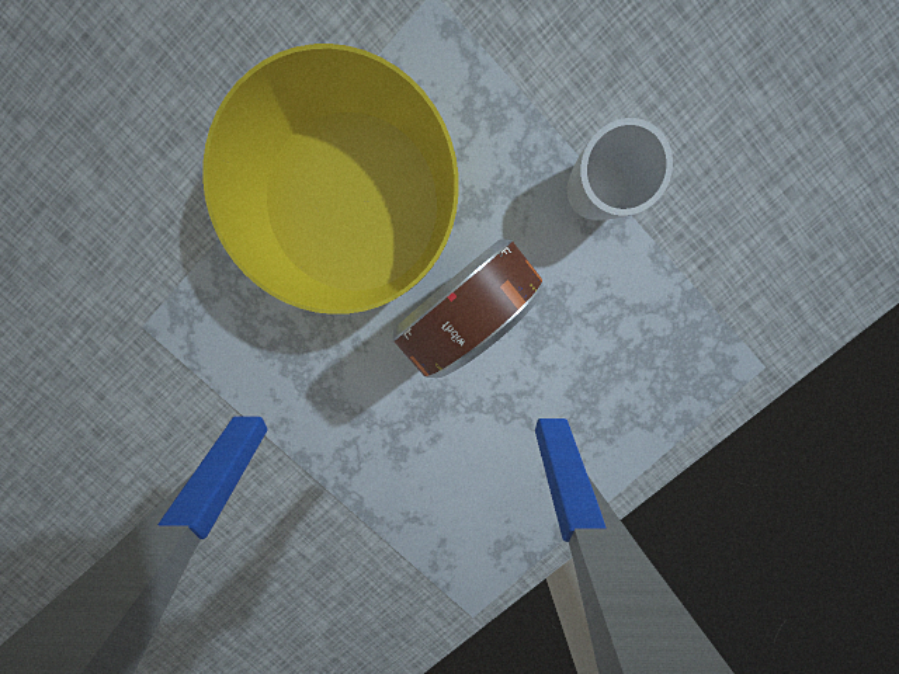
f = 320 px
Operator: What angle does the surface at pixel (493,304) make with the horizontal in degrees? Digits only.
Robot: 15
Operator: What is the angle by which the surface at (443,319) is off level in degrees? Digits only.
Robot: 14
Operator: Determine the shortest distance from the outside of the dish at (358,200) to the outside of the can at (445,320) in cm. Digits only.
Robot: 1.1
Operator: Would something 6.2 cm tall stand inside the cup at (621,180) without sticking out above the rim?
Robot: no
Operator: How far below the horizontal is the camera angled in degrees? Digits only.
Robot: 82
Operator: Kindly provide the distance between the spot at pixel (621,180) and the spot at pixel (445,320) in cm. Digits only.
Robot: 16.2
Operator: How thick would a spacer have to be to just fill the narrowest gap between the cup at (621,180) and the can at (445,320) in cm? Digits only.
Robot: 5.0
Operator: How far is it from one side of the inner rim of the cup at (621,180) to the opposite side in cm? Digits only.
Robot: 4.4
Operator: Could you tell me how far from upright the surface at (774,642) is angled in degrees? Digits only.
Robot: 0
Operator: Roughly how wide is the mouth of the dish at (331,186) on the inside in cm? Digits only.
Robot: 13.4
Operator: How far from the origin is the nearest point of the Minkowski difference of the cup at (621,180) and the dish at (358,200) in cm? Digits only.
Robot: 6.8
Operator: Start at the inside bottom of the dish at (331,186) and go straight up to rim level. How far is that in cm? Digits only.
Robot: 3.7
